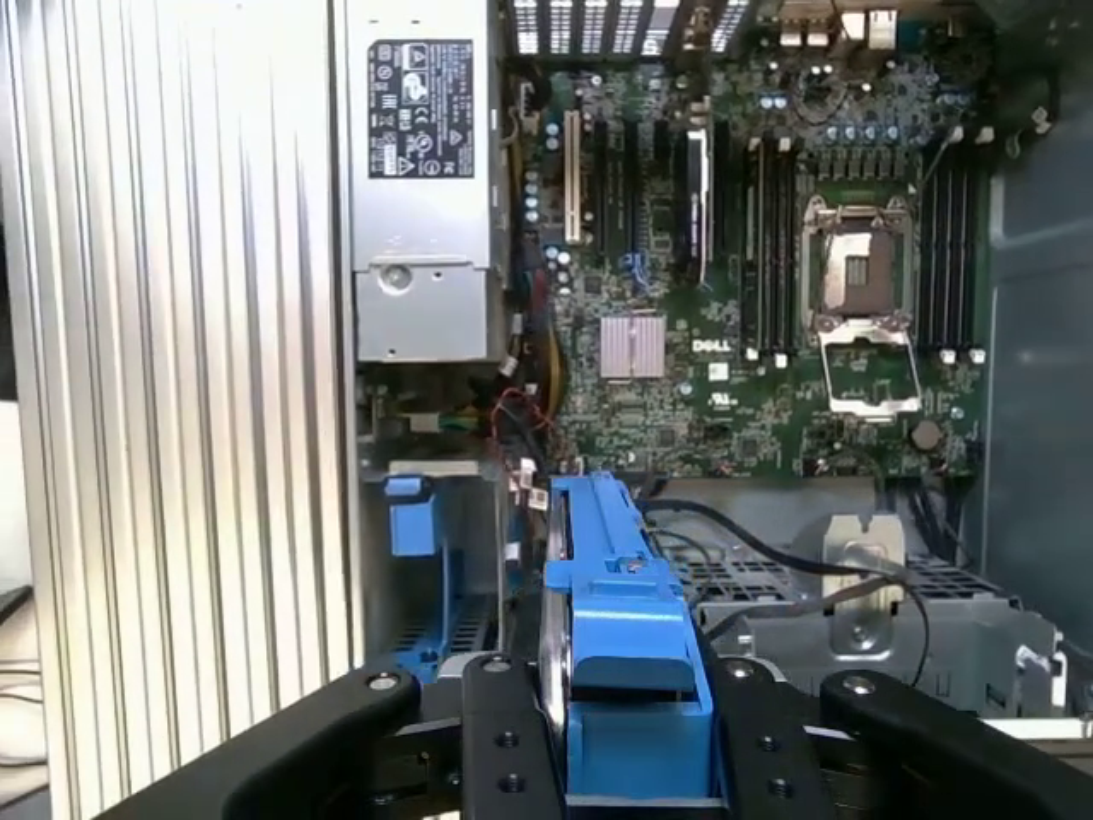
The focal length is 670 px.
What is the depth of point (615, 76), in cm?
45.5
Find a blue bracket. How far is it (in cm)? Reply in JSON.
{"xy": [642, 743], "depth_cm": 8.8}
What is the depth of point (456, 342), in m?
0.32
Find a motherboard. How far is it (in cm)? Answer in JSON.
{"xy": [760, 246], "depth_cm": 45.7}
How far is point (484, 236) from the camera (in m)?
0.32
